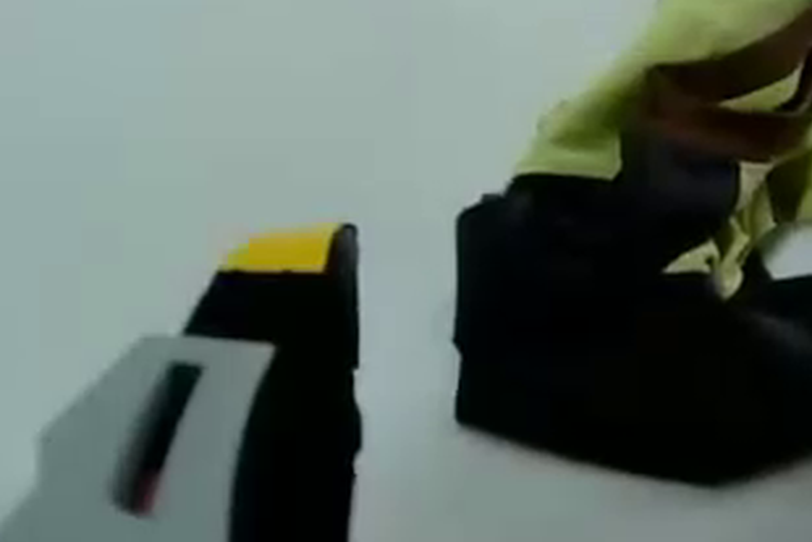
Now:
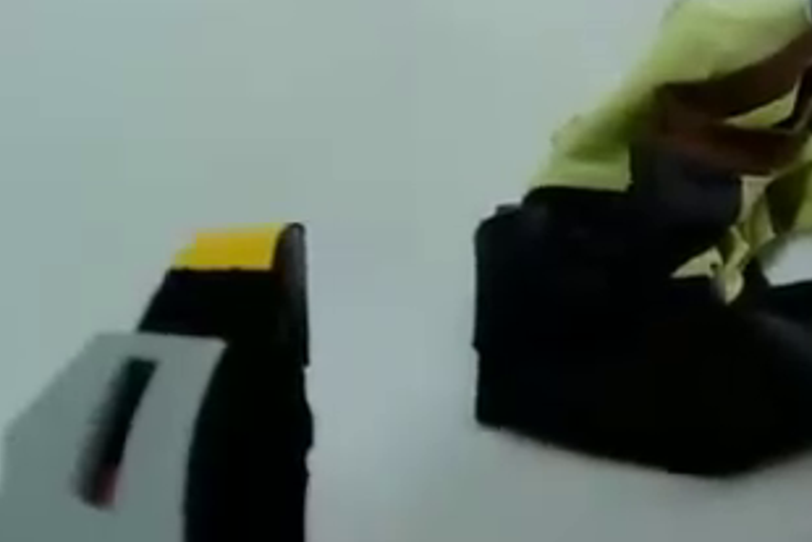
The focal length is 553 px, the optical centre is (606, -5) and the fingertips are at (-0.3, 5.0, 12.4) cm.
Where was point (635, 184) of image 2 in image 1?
[624, 171]
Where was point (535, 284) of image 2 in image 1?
[517, 277]
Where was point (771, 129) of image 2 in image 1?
[772, 112]
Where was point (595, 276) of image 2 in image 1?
[581, 270]
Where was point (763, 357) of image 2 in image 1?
[756, 357]
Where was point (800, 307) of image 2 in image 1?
[792, 304]
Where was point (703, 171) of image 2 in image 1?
[697, 157]
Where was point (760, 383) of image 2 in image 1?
[753, 385]
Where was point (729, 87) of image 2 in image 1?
[727, 68]
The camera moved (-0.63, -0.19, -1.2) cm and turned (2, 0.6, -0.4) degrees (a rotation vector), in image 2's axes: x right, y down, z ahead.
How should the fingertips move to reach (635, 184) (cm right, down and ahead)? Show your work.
In image 1: (624, 171)
Lens distortion: small
Corrected for the turn = (624, 171) rotated by (-2, -0.6, 0.4) degrees = (617, 193)
Shift in x = 617 - 635 = -18 px
Pixels from centre = 617 - 606 = 11 px
Depth = (focal length × move right - pixels from centre × move ahead) / shift = (553 × (-0.63) - 11 × (-1.2)) / (-18) = (-348.39 - (-13.2)) / (-18) = -335.19 / (-18) = 18.6 cm
Right of the camera ≈ 1.0 cm
Down from the camera ≈ 6.6 cm
From the fingertips = (right, down, depth) - fingertips = (1.0, 6.6, 18.6) - (-0.3, 5.0, 12.4) = (1.3, 1.6, 6.2) cm
Would closing now pinch that exact spot? no
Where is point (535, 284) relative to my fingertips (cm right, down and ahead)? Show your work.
In image 1: (517, 277)
Lens distortion: significant, but it mostly cancels in the depth
Corrected for the turn = (517, 277) rotated by (-2, -0.6, 0.4) degrees = (507, 302)
Shift in x = 507 - 535 = -28 px
Pixels from centre = 507 - 606 = -99 px
Depth = (focal length × move right - pixels from centre × move ahead) / shift = (553 × (-0.63) - (-99) × (-1.2)) / (-28) = (-348.39 - 118.8) / (-28) = -467.19 / (-28) = 16.7 cm
Right of the camera ≈ -2.4 cm
Down from the camera ≈ 9.7 cm
From the fingertips = (right, down, depth) - fingertips = (-2.4, 9.7, 16.7) - (-0.3, 5.0, 12.4) = (-2.1, 4.7, 4.3) cm
Would closing now pinch that exact spot? no
